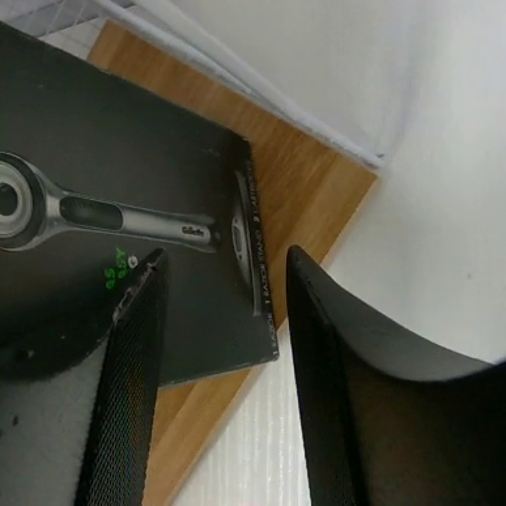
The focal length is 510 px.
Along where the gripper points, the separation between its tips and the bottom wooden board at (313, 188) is 6 centimetres.
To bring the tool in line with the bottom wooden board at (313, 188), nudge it right.
